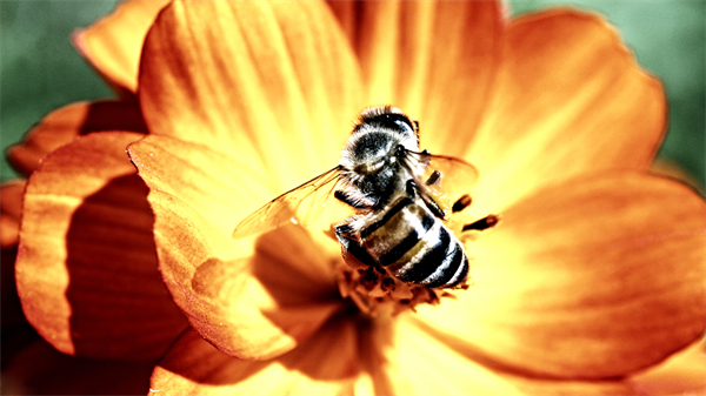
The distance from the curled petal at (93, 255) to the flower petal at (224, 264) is 9 millimeters.
